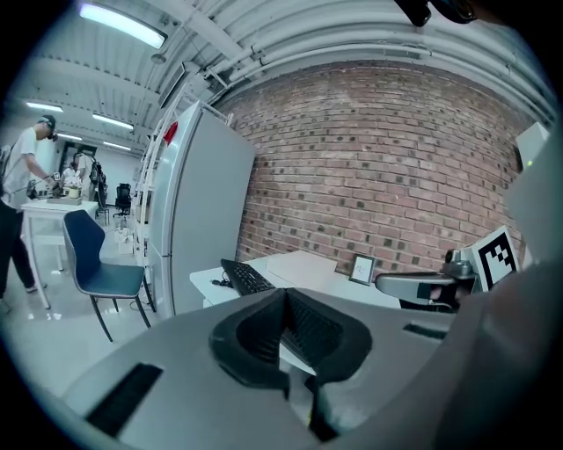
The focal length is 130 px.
> How much distance separates the camera from the point at 296,171?
Looks like 89.3 centimetres.
> camera to the keyboard distance pls
If something is missing from the image, reply 'missing'.
Looks like 40.9 centimetres.
